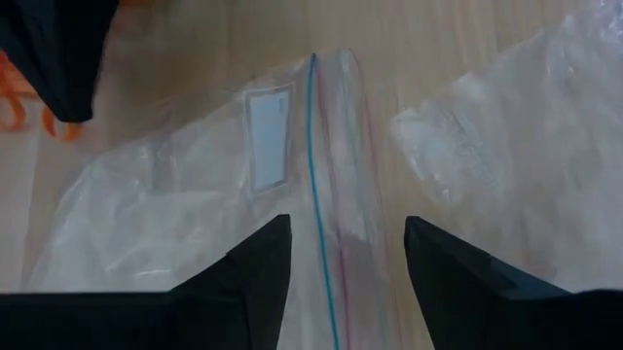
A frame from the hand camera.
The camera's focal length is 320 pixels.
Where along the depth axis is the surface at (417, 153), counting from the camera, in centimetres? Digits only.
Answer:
13.7
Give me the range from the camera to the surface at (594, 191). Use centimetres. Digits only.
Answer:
11.9
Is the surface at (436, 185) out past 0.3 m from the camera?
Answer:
no
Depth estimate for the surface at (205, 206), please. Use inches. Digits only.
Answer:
6.1
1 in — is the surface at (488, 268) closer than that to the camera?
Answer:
no
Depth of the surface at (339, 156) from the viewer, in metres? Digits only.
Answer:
0.145
